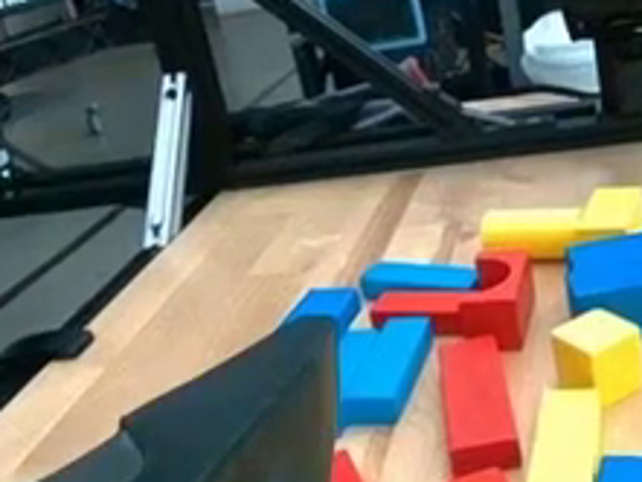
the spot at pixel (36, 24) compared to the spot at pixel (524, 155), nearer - the spot at pixel (524, 155)
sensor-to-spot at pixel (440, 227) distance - 64.4cm
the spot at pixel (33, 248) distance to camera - 359.0cm
